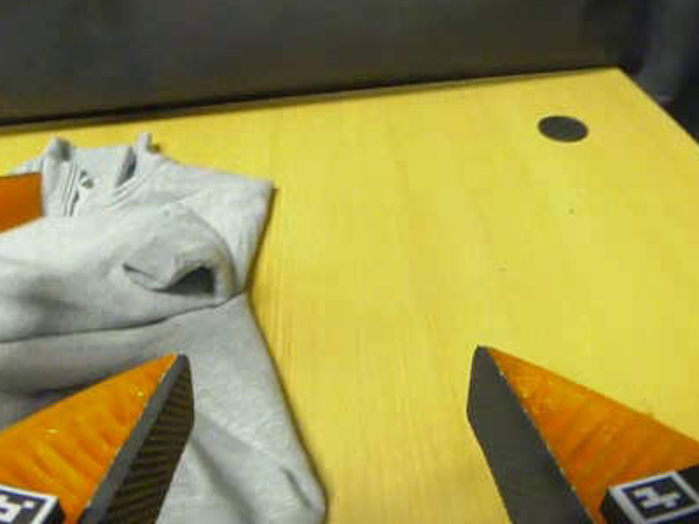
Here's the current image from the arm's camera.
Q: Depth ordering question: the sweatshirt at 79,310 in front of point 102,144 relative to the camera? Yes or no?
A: Yes.
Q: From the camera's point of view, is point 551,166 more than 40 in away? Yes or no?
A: No.
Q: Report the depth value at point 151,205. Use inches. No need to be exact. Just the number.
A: 20
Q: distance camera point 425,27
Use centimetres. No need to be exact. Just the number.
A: 61
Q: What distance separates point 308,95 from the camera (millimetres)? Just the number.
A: 666
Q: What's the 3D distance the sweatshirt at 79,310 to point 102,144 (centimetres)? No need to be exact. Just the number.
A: 33
